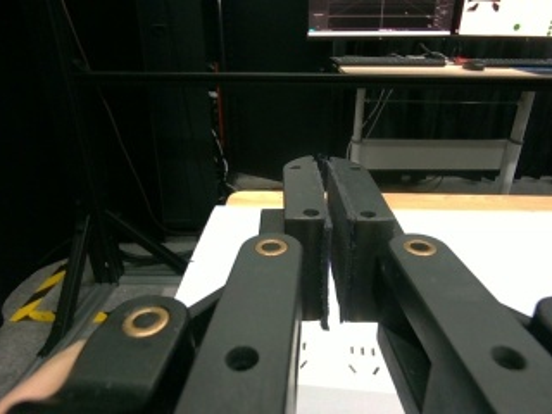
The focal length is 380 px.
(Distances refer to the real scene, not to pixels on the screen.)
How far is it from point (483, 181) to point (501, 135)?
300 millimetres

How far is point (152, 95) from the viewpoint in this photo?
1.48 meters

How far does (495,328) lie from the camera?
53 mm

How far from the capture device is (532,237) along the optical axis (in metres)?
0.41

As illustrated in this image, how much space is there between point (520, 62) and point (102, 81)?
1524 mm

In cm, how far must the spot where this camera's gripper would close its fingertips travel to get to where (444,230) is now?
36.6

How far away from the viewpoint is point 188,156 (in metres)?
1.59

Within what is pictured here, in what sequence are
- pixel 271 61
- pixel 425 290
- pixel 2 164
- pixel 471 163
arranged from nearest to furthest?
pixel 425 290 < pixel 2 164 < pixel 471 163 < pixel 271 61

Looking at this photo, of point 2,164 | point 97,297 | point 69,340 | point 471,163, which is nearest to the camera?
point 2,164

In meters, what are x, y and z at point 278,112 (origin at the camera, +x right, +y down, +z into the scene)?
(0.017, -0.511, 2.042)

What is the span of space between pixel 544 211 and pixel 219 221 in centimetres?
42.1

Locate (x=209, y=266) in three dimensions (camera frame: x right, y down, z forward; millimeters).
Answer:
(-64, 58, 368)

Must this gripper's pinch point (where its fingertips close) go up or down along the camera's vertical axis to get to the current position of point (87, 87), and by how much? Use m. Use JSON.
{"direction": "up", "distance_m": 0.380}

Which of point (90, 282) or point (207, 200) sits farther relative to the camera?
point (207, 200)

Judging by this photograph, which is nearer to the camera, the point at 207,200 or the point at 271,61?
the point at 207,200

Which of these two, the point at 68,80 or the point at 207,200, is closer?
the point at 68,80

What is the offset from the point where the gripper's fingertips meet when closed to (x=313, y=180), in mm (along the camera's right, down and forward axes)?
(-5, -10, -6)

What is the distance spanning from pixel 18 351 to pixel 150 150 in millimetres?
813

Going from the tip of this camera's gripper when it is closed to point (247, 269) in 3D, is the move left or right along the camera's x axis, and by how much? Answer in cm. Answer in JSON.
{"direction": "left", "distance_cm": 2.1}

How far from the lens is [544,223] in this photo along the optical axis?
17.35 inches

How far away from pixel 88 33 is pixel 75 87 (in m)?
0.17

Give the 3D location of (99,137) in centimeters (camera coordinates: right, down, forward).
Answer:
(-61.1, -24.2, 132.7)

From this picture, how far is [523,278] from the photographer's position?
1.121 ft

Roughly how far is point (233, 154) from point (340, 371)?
2032 mm

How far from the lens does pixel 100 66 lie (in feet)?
4.09

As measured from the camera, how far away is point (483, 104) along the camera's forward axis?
2.09 m

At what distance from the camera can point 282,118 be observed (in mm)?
2051
